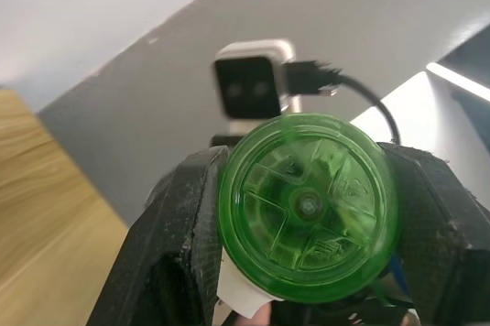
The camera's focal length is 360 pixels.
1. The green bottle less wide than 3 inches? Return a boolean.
true
